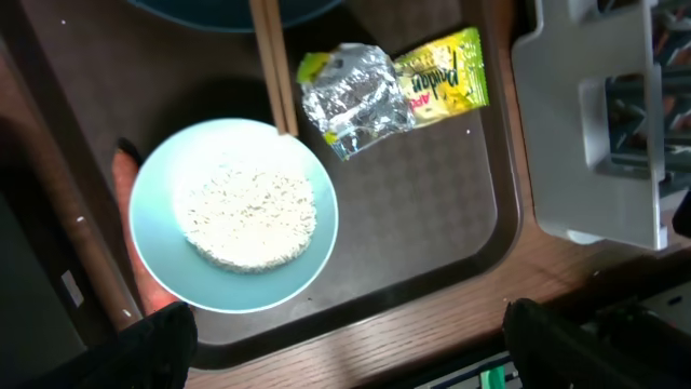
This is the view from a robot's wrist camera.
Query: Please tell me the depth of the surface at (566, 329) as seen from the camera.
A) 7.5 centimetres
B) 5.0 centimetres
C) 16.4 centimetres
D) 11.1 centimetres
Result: A
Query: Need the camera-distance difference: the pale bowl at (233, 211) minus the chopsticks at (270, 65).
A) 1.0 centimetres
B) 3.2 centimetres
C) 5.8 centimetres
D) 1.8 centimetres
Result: C
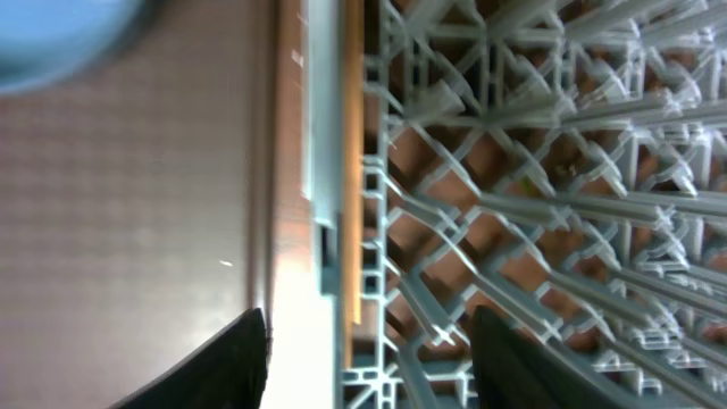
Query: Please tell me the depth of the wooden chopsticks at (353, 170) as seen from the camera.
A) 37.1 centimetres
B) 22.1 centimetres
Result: B
